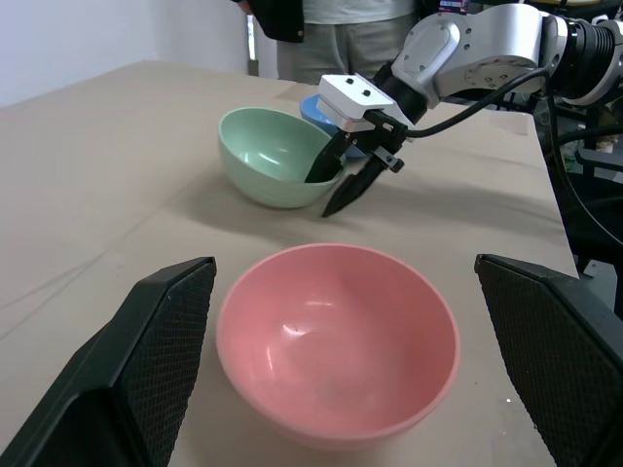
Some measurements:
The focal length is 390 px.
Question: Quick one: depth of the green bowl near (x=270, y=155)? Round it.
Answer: Around 42 centimetres

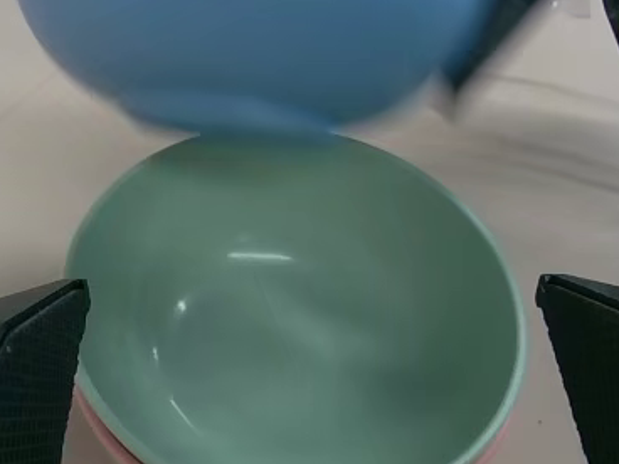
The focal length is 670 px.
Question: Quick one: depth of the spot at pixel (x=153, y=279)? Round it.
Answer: Around 23 centimetres

